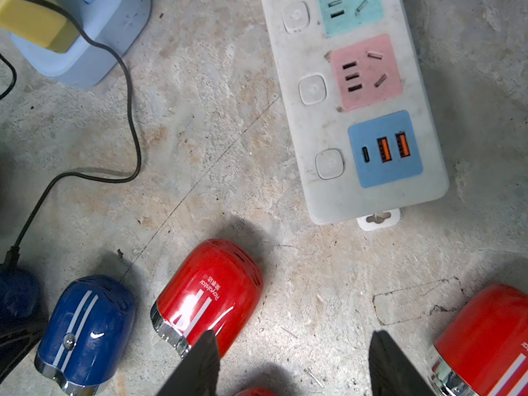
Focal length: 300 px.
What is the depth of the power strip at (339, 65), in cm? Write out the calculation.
Physical span ≈ 7.7 cm
Endpoints: (279, 80), (414, 48)
Span in the image = √((414 - 279)² + (80 - 48)²) = 139 px
Depth = focal length × physical span / span in the image = 300 × 7.7 / 139 = 16.6 cm
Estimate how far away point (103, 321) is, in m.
0.21
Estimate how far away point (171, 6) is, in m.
0.23
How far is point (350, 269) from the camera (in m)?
0.20
